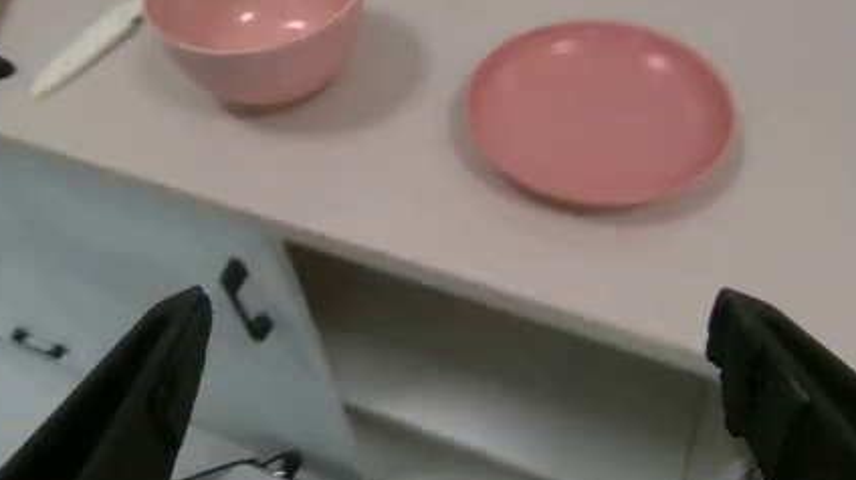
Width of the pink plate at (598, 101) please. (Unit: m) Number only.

0.167

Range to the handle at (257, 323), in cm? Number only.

57.6

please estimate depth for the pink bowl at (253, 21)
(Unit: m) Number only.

0.492

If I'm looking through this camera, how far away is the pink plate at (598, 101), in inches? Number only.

17.7

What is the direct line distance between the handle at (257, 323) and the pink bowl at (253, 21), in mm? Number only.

243

